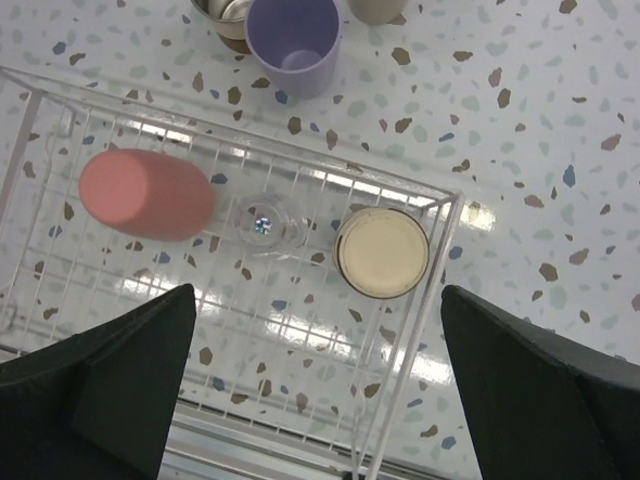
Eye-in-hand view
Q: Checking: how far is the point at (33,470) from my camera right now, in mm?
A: 70 mm.
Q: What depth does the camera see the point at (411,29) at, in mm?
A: 437 mm.
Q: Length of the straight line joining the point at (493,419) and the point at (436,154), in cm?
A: 36.6 cm.
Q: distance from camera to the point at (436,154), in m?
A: 0.436 m.
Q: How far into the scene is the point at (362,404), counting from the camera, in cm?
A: 43.9 cm.
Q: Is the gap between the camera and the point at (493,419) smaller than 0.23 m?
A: Yes.
